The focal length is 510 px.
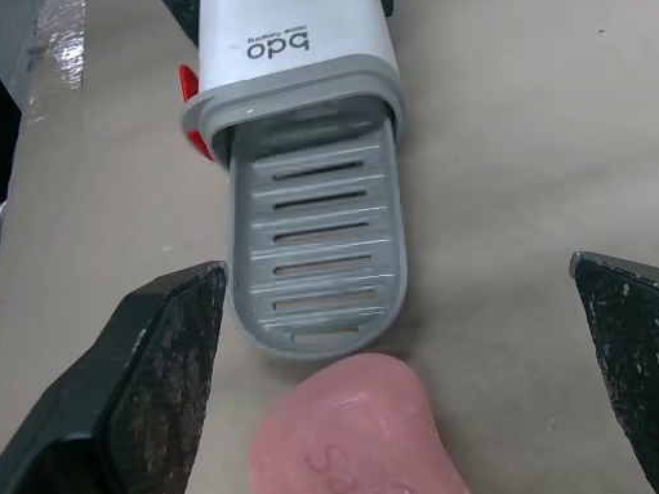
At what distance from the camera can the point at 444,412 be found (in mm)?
130

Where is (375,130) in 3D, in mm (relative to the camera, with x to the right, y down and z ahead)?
(15, -38, 164)

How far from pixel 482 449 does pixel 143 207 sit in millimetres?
137

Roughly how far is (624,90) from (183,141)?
6.39 inches

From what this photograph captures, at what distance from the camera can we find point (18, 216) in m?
0.197

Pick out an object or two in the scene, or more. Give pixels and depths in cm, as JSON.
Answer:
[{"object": "bare pink soap bar", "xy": [359, 444], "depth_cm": 11.0}]

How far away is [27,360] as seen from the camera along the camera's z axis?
0.541 feet

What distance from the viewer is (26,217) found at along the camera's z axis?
19.6cm

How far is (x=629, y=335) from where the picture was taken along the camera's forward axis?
0.079m

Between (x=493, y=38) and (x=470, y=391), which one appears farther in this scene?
(x=493, y=38)

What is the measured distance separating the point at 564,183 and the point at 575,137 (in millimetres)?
20

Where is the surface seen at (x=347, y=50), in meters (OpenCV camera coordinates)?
(0.005, -0.056, 0.143)

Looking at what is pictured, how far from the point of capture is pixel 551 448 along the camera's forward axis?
0.394 feet

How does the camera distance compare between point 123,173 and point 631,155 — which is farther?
point 123,173

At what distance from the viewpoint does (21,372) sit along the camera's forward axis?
0.163 metres

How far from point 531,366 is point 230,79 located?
0.116 meters

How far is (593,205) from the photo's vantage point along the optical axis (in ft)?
0.485

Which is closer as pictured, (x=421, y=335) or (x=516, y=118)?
(x=421, y=335)
